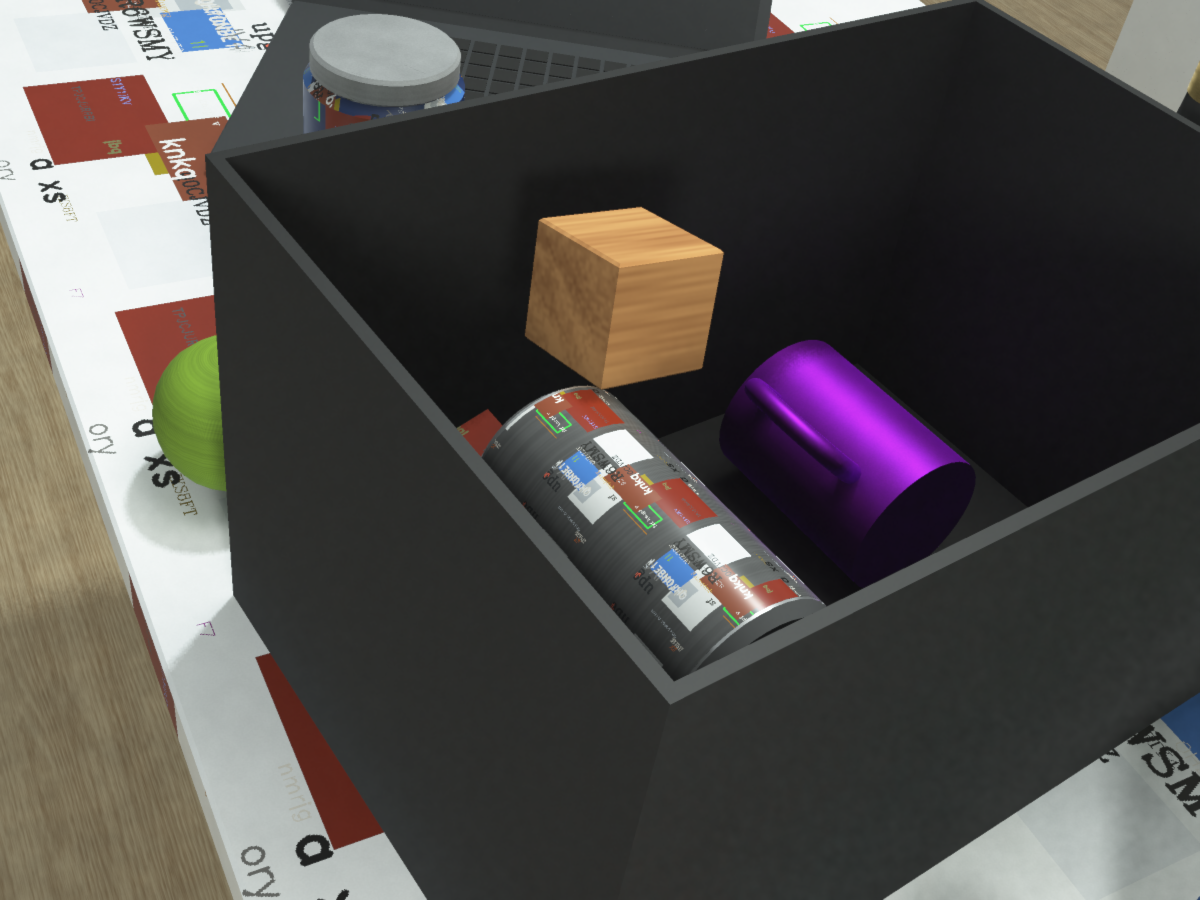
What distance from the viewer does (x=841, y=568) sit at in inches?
25.30

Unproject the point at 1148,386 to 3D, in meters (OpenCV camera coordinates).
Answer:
(0.251, -0.029, 0.635)

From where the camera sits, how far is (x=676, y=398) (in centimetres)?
70.7

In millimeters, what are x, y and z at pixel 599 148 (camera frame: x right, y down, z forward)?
(0, -122, 563)

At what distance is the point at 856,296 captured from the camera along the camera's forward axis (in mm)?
747

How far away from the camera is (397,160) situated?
1.661 feet

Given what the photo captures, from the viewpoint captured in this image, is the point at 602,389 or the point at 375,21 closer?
the point at 602,389

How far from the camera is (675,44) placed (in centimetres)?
102.5

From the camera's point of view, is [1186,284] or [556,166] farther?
[1186,284]

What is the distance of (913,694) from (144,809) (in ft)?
4.095

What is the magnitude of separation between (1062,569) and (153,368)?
47.7cm

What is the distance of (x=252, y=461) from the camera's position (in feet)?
1.722

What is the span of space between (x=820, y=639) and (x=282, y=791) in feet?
0.909

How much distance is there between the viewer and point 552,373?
63.6cm

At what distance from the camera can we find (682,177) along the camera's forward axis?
23.78 inches

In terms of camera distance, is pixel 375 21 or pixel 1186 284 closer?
pixel 1186 284

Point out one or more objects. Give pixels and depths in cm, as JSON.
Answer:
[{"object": "mug", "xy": [855, 475], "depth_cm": 61.4}]

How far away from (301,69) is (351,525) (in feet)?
1.879
